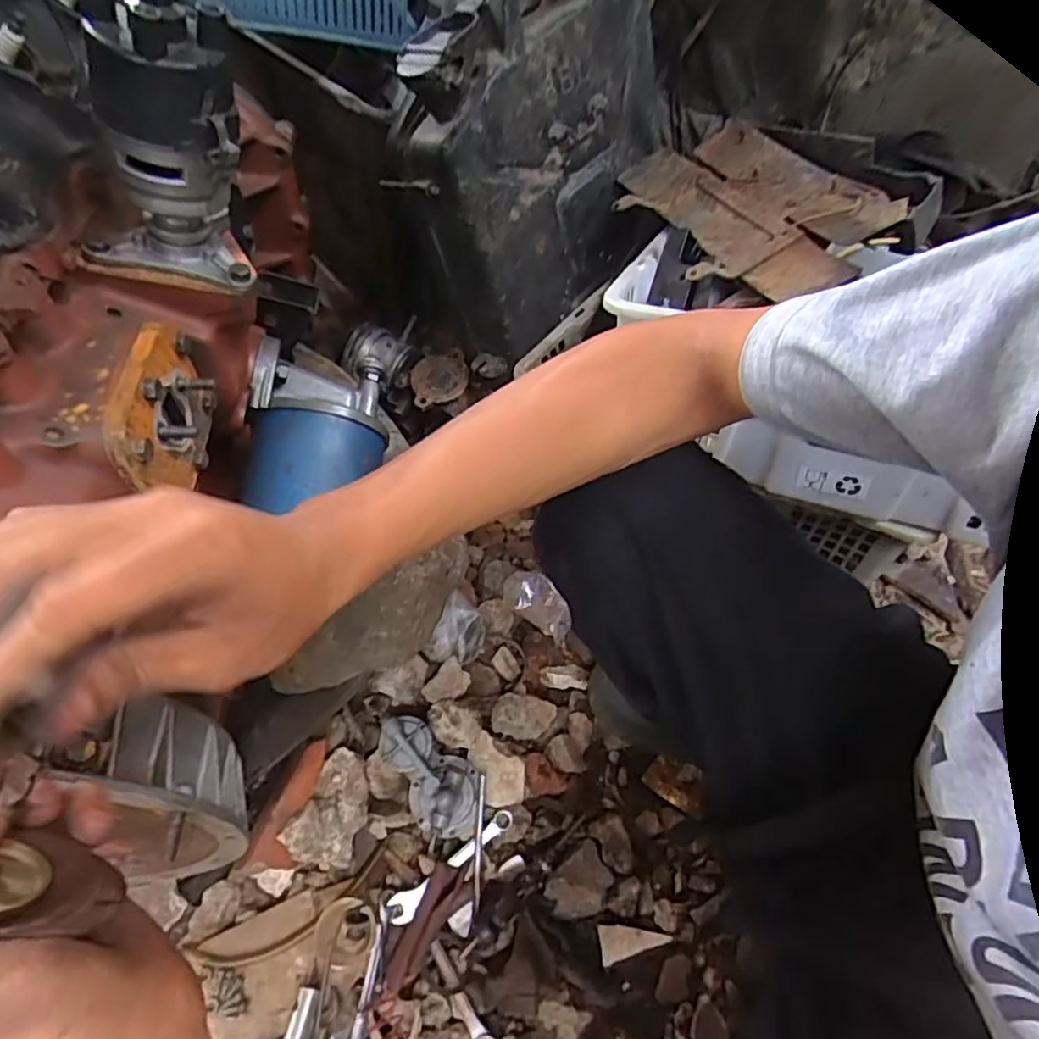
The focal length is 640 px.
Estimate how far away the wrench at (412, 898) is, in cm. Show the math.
Edges: (386, 923), (505, 810)
Real size parallel to the image plane: about 16.5 cm
Size in the image = sqrt((505 - 386)^2 + (923 - 810)^2) = 164 px
Distance from the camera = focal length * real size / size in the image = 640 * 16.5 / 164 = 64.4 cm
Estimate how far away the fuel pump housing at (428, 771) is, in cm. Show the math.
Edges: (400, 715), (467, 841)
Real size parallel to the image plane: about 15.0 cm
Size in the image = sqrt((467 - 400)^2 + (841 - 715)^2) = 143 px
Distance from the camera = focal length * real size / size in the image = 640 * 15.0 / 143 = 67.1 cm
